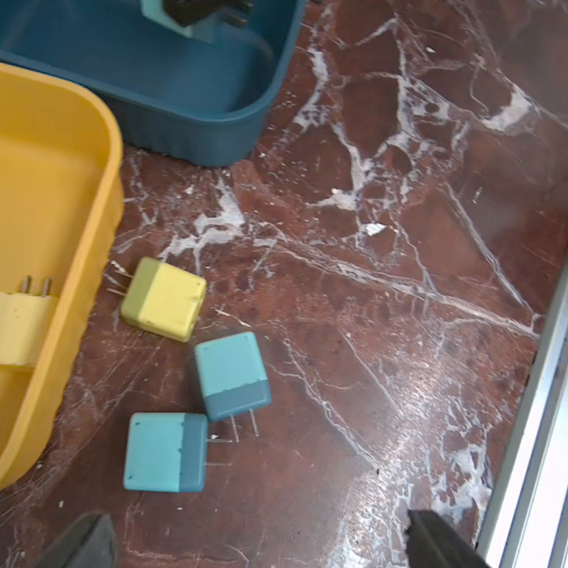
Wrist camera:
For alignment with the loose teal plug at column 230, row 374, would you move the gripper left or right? left
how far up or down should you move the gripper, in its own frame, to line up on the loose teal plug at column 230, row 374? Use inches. 2.2 down
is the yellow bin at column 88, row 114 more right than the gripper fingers no
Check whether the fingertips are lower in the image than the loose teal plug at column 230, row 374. yes
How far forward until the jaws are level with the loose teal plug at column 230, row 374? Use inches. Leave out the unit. 5.5
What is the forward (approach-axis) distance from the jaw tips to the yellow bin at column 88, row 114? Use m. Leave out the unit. 0.218
